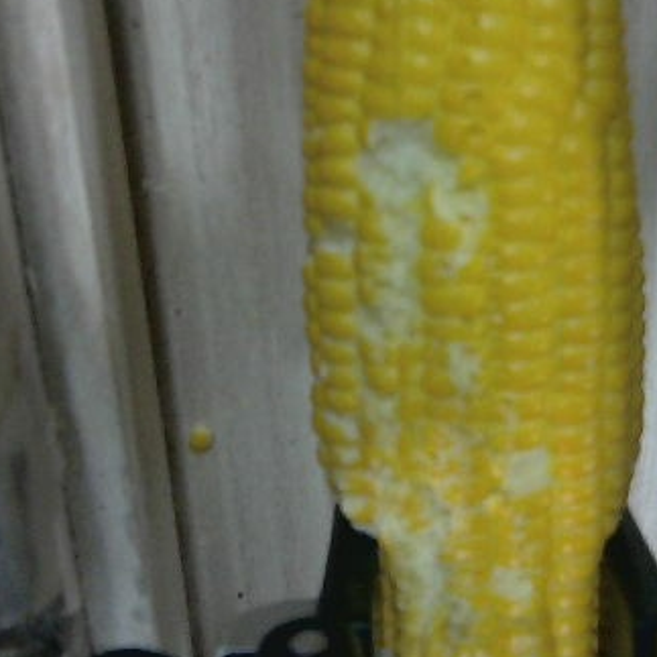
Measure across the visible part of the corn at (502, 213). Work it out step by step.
Physical size ≈ 4.2 cm
Opposite edges: (306, 213), (637, 213)
Size in pixels = 637 − 306 = 331 px
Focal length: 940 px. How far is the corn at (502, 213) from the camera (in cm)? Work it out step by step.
Distance = focal length × physical size ÷ size in pixels = 940 × 4.2 ÷ 331 = 11.9 cm
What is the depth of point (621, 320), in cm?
12.2
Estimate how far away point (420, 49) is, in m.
0.107
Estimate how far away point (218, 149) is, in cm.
16.3
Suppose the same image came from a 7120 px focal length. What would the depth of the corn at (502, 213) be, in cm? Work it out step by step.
Distance = focal length × physical size ÷ size in pixels = 7120 × 4.2 ÷ 331 = 90.3 cm
